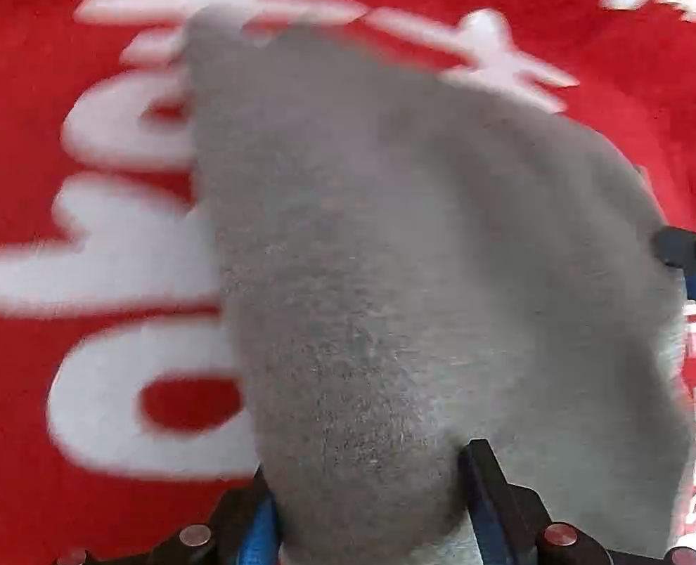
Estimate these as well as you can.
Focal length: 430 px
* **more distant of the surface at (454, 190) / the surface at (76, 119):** the surface at (76, 119)
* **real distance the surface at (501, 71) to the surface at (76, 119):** 290 millimeters
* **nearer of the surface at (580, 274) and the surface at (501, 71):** the surface at (580, 274)
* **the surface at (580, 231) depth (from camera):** 164 millimeters
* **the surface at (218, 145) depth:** 136 millimeters
